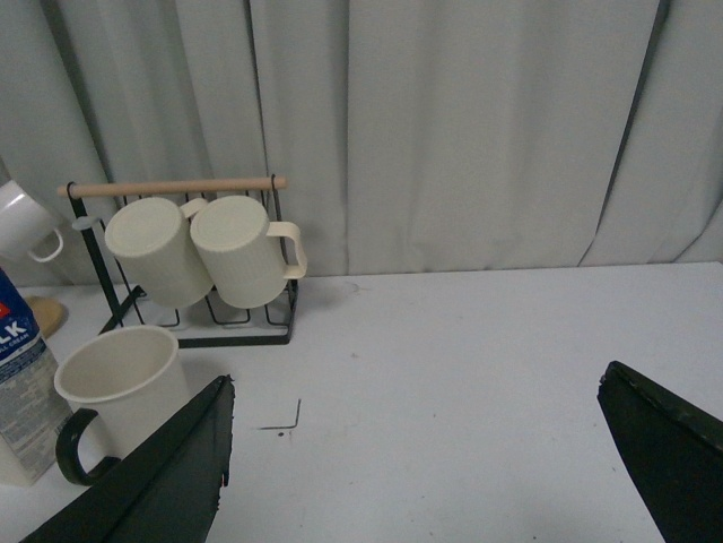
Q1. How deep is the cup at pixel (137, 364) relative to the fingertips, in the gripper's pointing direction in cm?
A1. 23.9 cm

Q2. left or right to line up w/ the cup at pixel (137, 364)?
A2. left

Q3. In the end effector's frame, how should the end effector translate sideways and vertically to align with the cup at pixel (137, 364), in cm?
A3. left by 21.5 cm / down by 20.6 cm

